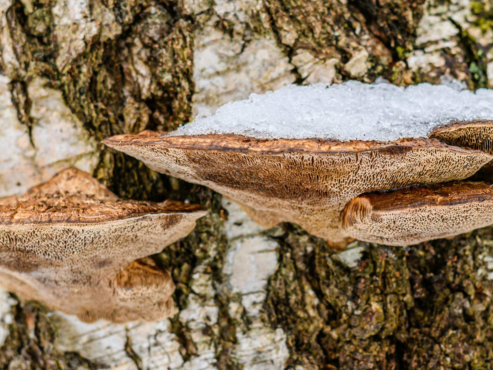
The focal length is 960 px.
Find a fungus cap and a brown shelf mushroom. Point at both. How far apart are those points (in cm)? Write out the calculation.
Fungus cap: at (298, 170), depth ≈ 27.3 cm
Brown shelf mushroom: at (387, 178), depth ≈ 28.2 cm
Offset across the image ≈ 2.6 cm
Depth offset = 28.2 - 27.3 = 0.9 cm
Total distance = sqrt(offset across the image^2 + depth offset^2) = sqrt(2.6^2 + 0.9^2) = 2.8 cm
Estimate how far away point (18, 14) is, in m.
0.325
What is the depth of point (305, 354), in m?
0.332
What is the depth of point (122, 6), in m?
0.322
